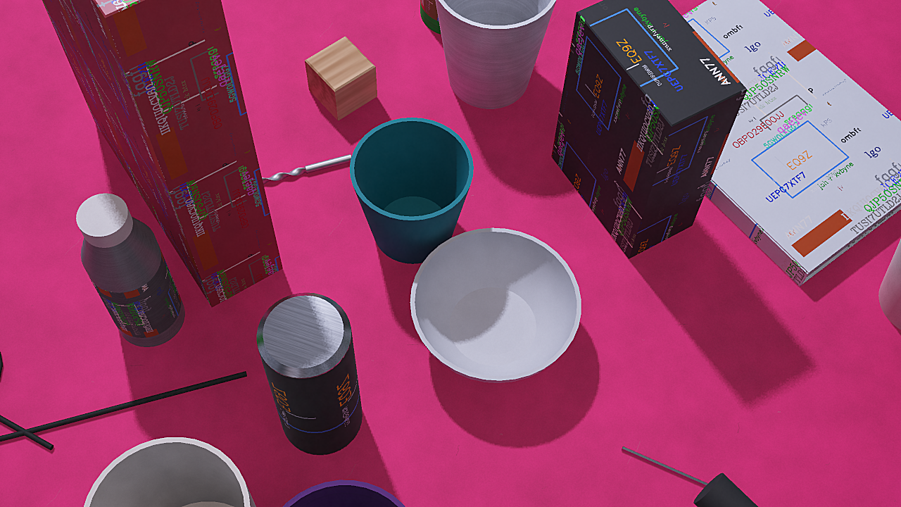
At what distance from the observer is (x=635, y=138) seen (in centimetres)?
70.7

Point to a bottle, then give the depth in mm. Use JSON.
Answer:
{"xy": [129, 272], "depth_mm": 675}

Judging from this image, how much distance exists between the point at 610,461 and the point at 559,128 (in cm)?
24.2

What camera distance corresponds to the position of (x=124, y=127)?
683 millimetres

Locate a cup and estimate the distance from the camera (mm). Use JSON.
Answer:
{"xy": [411, 185], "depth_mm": 808}

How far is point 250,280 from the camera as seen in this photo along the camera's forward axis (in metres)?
0.775

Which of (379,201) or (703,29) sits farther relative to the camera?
(703,29)

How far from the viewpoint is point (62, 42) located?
0.752 m

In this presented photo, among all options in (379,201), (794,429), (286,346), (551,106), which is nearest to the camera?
(286,346)

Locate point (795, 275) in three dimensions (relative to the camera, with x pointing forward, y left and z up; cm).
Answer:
(78.9, -24.5, -1.6)

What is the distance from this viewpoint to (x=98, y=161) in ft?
2.731

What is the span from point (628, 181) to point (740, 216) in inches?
4.44

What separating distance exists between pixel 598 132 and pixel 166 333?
0.323 m

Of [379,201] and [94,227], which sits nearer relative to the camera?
[94,227]

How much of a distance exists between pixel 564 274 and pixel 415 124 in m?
0.144

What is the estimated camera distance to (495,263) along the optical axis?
777mm

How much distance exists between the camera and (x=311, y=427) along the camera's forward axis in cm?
67.4

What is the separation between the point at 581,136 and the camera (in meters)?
0.777

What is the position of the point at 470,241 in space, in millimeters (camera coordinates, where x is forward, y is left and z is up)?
(764, -14, 8)
